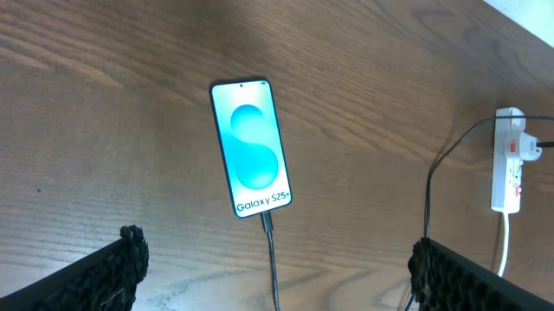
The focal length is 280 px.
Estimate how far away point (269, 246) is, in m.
0.346
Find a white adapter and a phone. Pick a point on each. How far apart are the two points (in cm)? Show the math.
White adapter: pixel (516, 148), depth ≈ 50.8 cm
Phone: pixel (243, 104), depth ≈ 32.8 cm
Difference in the image plane ≈ 47.7 cm
Depth difference = 50.8 - 32.8 = 18.0 cm
Distance = √(difference in the image plane² + depth difference²) = √(47.7² + 18.0²) = 51.0 cm
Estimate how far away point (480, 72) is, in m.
0.546
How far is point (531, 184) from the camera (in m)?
0.614
